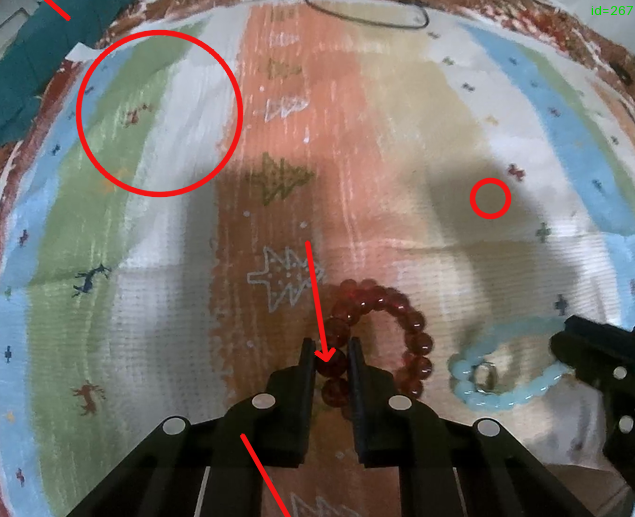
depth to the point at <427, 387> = 14 cm
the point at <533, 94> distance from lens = 25 cm
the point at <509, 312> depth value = 15 cm
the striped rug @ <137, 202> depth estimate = 17 cm
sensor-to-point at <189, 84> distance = 22 cm
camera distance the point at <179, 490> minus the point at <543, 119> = -18 cm
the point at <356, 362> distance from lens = 10 cm
